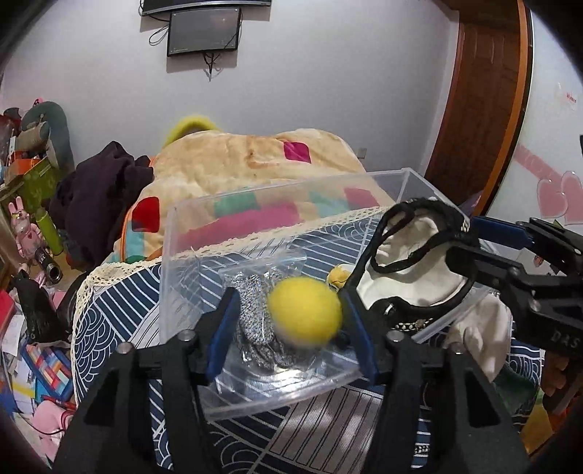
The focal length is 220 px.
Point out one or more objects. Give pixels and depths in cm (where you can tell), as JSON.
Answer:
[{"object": "wooden door", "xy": [485, 102]}, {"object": "dark purple garment", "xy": [98, 190]}, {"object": "clear plastic box", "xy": [171, 255]}, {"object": "blurred yellow soft ball", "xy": [304, 310], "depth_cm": 12.3}, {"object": "beige blanket", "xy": [237, 160], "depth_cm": 57.7}]

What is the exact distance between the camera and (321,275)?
20.9 cm

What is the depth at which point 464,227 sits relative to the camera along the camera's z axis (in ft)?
0.438

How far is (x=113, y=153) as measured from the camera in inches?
17.69

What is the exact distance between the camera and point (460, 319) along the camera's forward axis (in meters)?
0.126

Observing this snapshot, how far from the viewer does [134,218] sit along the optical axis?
426 mm

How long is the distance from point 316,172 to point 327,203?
0.389m

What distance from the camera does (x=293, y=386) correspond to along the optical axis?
135 millimetres

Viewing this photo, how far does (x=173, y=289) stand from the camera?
0.122 metres

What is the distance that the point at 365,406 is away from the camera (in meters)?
0.123

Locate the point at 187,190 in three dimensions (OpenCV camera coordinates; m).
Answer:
(-0.251, -0.110, 0.488)

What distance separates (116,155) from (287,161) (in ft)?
1.652

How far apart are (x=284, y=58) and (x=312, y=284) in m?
1.448

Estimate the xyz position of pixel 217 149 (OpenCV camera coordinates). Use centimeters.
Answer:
(-21.2, -24.7, 58.2)

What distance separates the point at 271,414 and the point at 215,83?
1438 mm

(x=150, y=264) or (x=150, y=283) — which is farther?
(x=150, y=264)

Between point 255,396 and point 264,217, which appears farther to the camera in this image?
point 264,217
